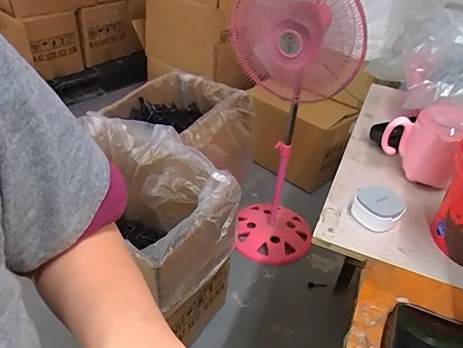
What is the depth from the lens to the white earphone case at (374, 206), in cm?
49.1
